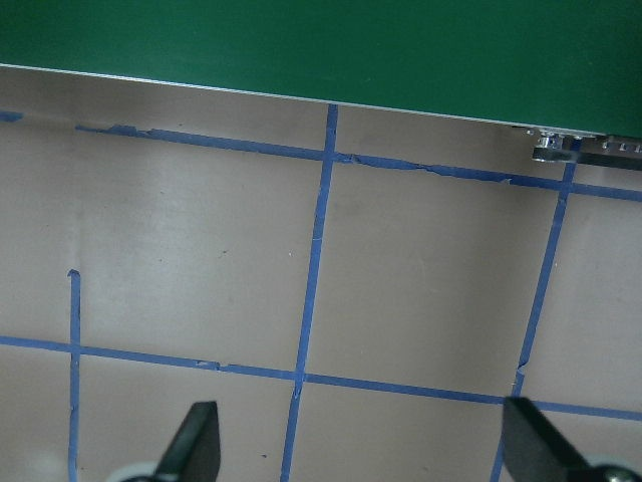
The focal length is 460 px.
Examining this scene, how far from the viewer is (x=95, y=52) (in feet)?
1.205

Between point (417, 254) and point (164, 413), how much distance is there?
329 mm

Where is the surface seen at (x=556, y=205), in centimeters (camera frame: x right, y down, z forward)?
(22.8, -3.3, 46.0)

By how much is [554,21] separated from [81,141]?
0.434 metres

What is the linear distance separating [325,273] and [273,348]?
0.331 feet

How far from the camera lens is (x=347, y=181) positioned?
45.8cm

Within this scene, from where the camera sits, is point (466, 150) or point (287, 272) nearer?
point (466, 150)

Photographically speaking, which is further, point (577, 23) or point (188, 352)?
point (188, 352)

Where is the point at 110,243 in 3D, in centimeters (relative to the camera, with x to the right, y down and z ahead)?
(-22.1, 0.5, 47.5)

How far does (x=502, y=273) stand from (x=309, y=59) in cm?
28.4

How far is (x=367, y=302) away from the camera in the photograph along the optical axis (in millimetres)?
484

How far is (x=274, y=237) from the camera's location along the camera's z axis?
471 millimetres

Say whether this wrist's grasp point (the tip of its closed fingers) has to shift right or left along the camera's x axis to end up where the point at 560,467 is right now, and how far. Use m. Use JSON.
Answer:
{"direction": "right", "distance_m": 0.045}

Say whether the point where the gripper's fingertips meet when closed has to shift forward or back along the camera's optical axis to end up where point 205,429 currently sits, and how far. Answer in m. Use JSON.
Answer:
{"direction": "back", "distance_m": 0.030}

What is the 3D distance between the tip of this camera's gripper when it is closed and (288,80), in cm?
28.3

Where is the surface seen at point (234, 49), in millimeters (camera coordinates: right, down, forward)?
(-73, -149, 366)

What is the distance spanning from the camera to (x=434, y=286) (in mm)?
479

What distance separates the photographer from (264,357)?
1.636 feet

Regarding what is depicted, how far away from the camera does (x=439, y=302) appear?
0.483 meters

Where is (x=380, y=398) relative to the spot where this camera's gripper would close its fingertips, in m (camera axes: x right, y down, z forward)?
(0.048, 0.115, 0.347)

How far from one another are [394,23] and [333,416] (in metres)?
0.396

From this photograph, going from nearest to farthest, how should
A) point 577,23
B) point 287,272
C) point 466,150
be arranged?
point 577,23 → point 466,150 → point 287,272

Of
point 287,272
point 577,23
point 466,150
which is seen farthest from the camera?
point 287,272

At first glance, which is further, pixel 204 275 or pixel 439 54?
pixel 204 275

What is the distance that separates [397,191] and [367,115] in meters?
0.079

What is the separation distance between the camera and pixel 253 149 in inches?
17.80

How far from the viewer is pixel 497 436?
0.514m
